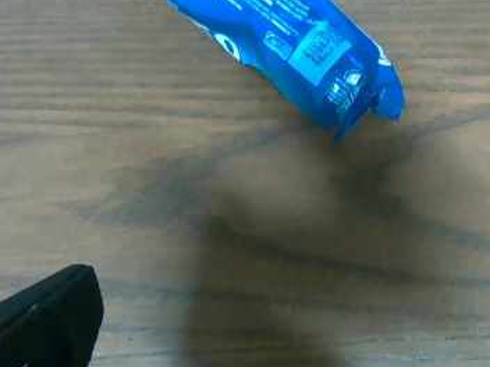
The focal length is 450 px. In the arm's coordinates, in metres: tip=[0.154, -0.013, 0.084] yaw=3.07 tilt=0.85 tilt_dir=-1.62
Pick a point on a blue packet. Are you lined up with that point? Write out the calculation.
Blue packet: at (267, 17)
Where the gripper would land if it went straight down: (307, 304)
Offset right in the picture: about -0.016 m
Offset up in the picture: about 0.111 m
Picture right, in the arm's axes = (cos(yaw), sin(yaw)) = (cos(3.07), sin(3.07)) = (-0.997, 0.072)
Picture up, in the arm's axes = (-sin(yaw), cos(yaw)) = (-0.072, -0.997)
Move = offset right * picture right + offset up * picture up = -0.016 * (-0.997, 0.072) + 0.111 * (-0.072, -0.997) = (0.008, -0.112) m
New position = tip + move = (0.154, -0.013) + (0.008, -0.112) = (0.162, -0.125) m
Length of the move = sqrt(0.008^2 + (-0.112)^2) = 0.112 m
Lined up (within 0.02 m)? 0.112 >= 0.02, so no
